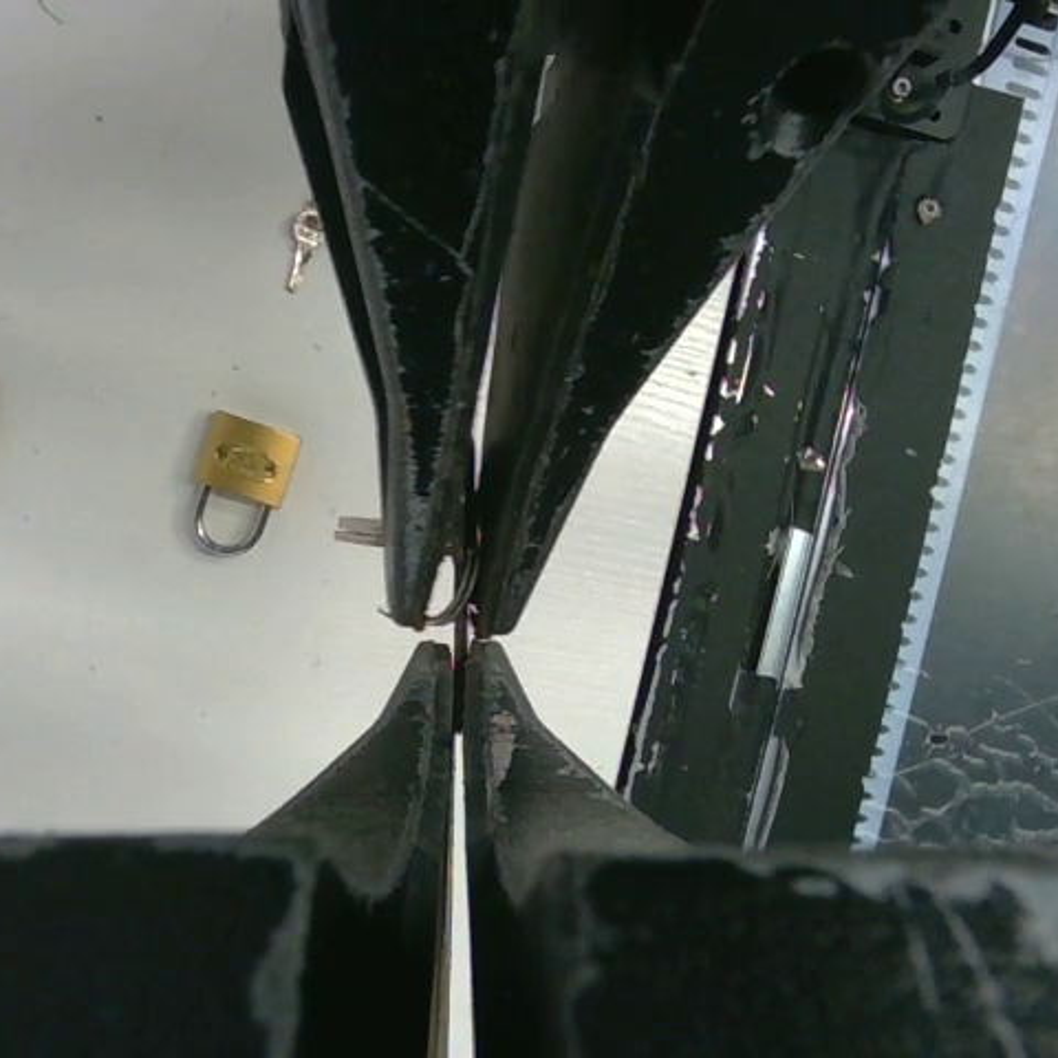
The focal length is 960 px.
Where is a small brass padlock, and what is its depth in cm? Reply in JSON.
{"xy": [247, 457], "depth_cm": 39.4}
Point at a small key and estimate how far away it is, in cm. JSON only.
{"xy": [298, 258], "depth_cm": 40.0}
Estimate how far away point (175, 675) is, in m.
0.405
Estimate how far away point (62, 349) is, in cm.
39.1
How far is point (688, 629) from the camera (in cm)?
43.4
